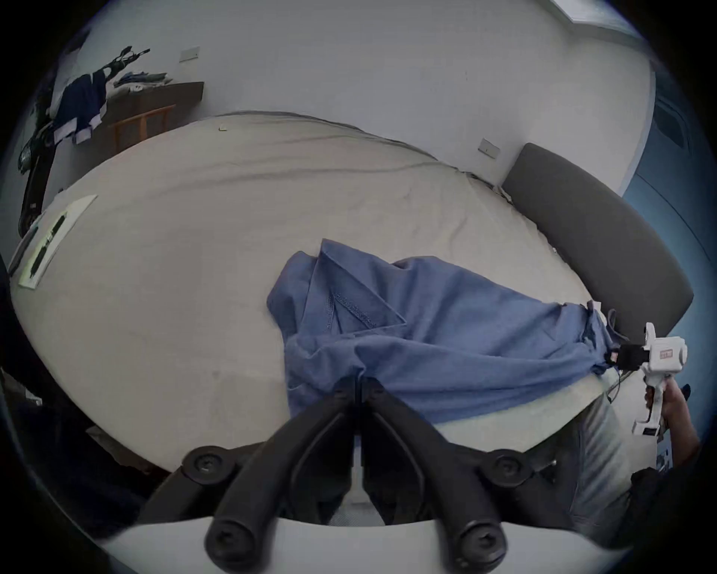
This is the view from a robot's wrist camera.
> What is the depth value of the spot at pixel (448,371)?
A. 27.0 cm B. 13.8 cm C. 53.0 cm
B
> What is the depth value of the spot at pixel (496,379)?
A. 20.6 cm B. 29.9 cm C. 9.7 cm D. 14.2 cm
D
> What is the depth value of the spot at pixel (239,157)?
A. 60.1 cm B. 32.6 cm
B
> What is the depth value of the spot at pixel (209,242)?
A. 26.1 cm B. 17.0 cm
B
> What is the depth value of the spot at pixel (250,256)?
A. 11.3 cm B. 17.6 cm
B
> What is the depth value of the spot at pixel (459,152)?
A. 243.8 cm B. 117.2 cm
B
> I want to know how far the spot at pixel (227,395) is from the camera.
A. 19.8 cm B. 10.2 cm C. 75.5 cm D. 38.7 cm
B
